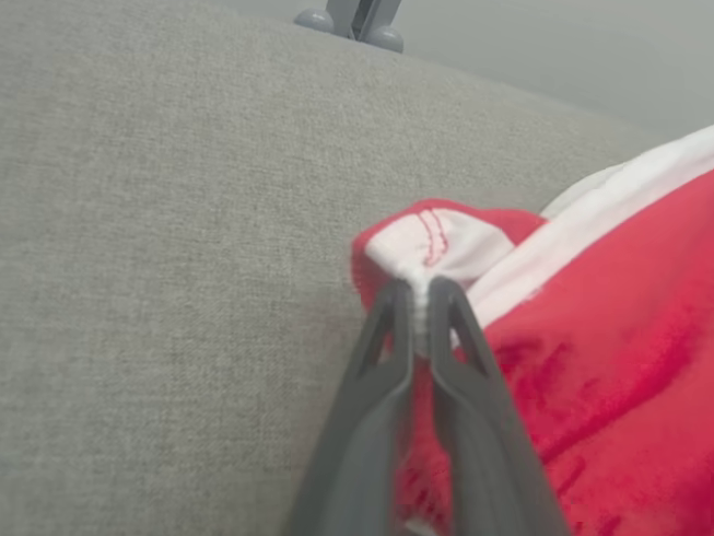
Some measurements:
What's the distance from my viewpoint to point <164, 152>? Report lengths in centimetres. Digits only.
17.7
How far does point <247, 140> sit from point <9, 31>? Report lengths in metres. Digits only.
0.088
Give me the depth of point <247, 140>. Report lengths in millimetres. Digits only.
193
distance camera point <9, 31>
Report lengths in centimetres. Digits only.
19.3
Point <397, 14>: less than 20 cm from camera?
No
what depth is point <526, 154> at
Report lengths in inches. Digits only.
9.9
